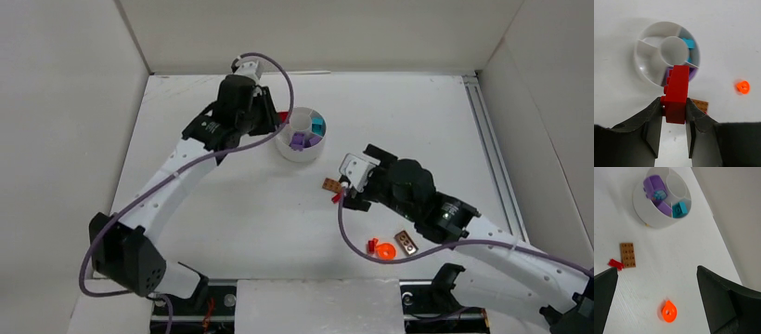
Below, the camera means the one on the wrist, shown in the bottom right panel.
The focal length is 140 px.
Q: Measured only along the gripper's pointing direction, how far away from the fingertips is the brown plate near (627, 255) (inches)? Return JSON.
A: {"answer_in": 5.1}
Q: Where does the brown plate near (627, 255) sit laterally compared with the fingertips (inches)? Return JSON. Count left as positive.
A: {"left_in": 3.1}
